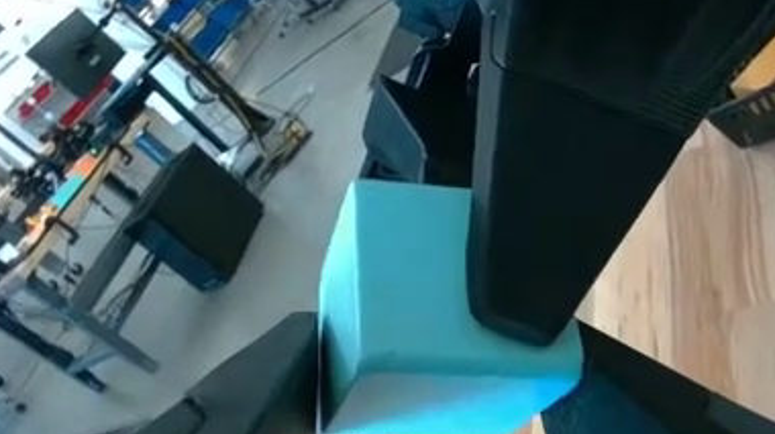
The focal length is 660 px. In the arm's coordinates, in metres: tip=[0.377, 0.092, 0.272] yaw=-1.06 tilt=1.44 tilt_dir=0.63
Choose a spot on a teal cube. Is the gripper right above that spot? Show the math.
Teal cube: at (419, 316)
Spot straight below the gripper: below the image
Offset right in the image ≈ 0.011 m
Offset up in the image ≈ -0.020 m (measured in the arm's xy plane; from this camera angle, the point appears above the landing spot)
Image right, in the arm's axes = (cos(yaw), sin(yaw)) = (cos(-1.06), sin(-1.06)) = (0.489, -0.872)
Image up, in the arm's axes = (-sin(yaw), cos(yaw)) = (0.872, 0.489)
Move = offset right * image right + offset up * image up = 0.011 * (0.489, -0.872) + (-0.020) * (0.872, 0.489) = (-0.012, -0.019) m
Target = tip + move = (0.377, 0.092) + (-0.012, -0.019) = (0.365, 0.073) m
Distance to move = sqrt((-0.012)^2 + (-0.019)^2) = 0.022 m
Lined up (within 0.02 m)? 0.022 >= 0.02, so no
